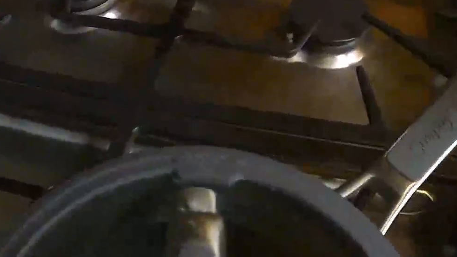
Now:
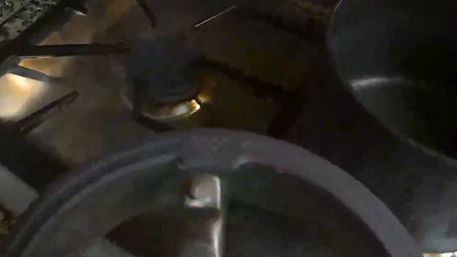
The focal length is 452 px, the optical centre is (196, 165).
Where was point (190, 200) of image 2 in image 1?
moved
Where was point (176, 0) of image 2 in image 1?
out of view
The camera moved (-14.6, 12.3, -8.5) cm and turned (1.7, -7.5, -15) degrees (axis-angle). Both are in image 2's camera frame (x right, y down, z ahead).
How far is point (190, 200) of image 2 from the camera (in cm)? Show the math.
In image 1: it moved, so can't triangulate
Depth ≈ 13.7 cm
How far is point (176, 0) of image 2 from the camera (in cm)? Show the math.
In image 1: out of view, so can't triangulate
Depth ≈ 40.7 cm
